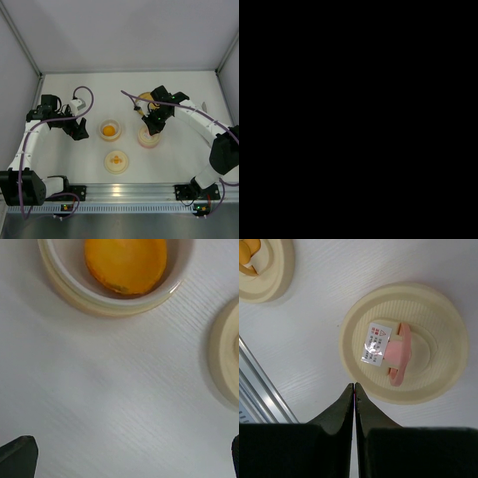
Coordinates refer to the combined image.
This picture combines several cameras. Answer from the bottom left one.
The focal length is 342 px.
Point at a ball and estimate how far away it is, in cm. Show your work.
Position in the image: (125, 249)
Opposite edges: (84, 250), (167, 250)
Size in the image = 167 - 84 = 83 px
Physical size ≈ 6.3 cm
Depth = focal length × physical size / size in the image = 342 × 6.3 / 83 = 26.0 cm
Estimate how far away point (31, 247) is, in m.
0.268
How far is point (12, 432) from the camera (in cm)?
28.0
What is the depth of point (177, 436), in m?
0.317
